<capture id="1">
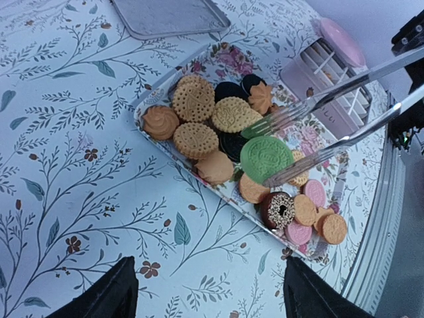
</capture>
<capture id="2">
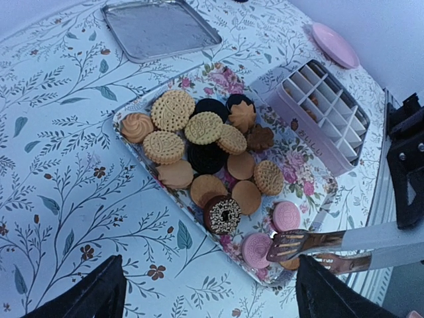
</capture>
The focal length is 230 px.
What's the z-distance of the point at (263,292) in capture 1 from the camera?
22.1 cm
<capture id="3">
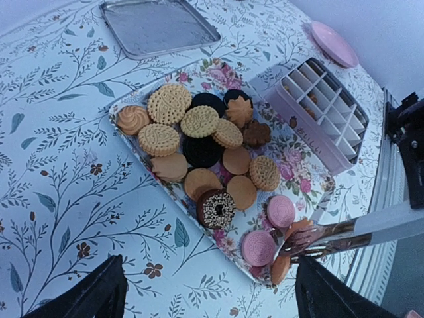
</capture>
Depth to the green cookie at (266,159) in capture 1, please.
17.0 cm
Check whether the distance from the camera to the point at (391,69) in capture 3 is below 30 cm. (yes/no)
No
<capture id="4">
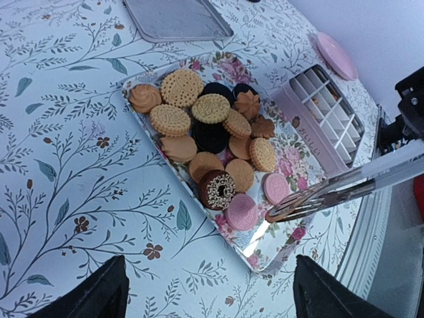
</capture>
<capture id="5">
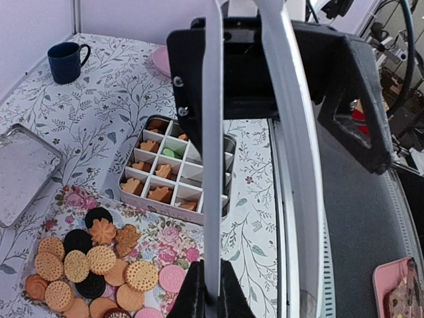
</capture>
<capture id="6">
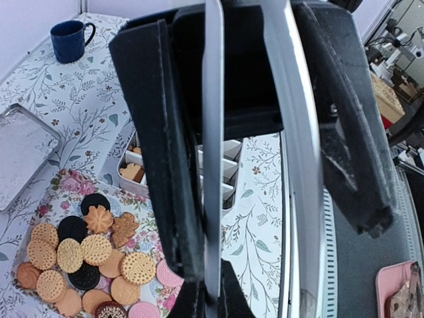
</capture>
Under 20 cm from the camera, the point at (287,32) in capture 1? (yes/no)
No
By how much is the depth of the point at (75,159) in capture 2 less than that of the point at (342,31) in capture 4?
43.5 cm
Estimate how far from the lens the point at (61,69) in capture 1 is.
22.2 cm
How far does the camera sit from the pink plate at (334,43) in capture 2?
61.2 cm
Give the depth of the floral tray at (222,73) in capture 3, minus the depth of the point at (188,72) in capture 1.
7.4 cm
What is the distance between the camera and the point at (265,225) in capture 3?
26.8 cm
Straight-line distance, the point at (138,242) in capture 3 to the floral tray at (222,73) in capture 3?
28.1 cm
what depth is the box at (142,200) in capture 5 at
32.4 cm
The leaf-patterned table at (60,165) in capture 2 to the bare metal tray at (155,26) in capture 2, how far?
29.9 cm
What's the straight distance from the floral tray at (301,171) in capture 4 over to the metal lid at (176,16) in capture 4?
34.9 cm
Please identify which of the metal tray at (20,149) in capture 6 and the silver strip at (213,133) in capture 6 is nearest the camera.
The silver strip
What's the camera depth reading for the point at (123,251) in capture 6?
29.0 cm
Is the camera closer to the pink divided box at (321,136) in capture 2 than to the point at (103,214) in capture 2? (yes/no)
No
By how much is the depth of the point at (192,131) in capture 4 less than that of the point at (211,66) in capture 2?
7.7 cm
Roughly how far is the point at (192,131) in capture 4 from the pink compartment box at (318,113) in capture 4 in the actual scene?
22.1 cm
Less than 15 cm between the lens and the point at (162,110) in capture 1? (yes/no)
No
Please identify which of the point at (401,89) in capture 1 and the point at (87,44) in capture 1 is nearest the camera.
The point at (87,44) in capture 1
